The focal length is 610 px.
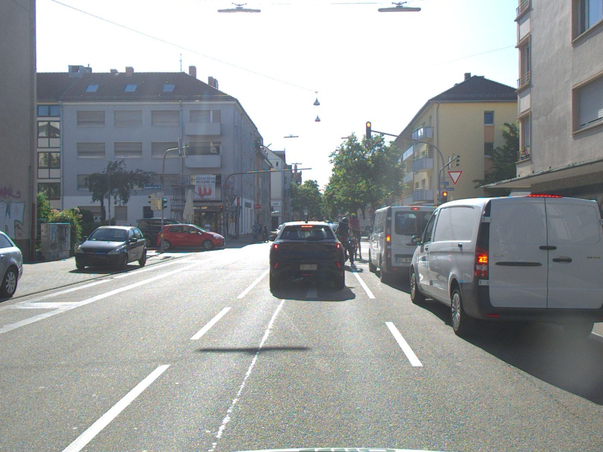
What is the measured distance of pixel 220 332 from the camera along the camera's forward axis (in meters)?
8.51

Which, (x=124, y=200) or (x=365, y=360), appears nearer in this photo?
(x=365, y=360)

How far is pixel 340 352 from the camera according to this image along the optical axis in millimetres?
7341

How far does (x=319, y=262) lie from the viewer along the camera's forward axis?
13666mm

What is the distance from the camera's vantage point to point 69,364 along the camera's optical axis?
22.4 ft

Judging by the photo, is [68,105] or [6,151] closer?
[6,151]

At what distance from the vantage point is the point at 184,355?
285 inches

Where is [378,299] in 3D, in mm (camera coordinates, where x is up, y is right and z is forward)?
(-1405, 1549, 12237)

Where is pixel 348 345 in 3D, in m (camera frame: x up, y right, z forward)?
(-1.43, 0.59, 7.62)

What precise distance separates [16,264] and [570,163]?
16.3 m

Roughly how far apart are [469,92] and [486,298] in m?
52.1

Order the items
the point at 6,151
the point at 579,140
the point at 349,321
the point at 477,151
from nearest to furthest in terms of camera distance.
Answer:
the point at 349,321 → the point at 579,140 → the point at 6,151 → the point at 477,151

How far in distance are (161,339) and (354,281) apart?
27.2ft

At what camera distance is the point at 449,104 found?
183 feet

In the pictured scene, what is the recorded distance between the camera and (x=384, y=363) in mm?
6771

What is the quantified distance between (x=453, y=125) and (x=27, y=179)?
41220mm

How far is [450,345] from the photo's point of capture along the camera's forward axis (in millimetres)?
7737

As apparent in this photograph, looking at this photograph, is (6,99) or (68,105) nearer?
(6,99)

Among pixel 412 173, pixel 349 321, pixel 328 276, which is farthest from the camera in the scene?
pixel 412 173

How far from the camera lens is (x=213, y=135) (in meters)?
56.3

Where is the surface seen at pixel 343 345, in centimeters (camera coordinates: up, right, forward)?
(-143, 52, 759)

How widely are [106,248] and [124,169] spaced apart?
3797cm

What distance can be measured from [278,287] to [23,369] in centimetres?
793
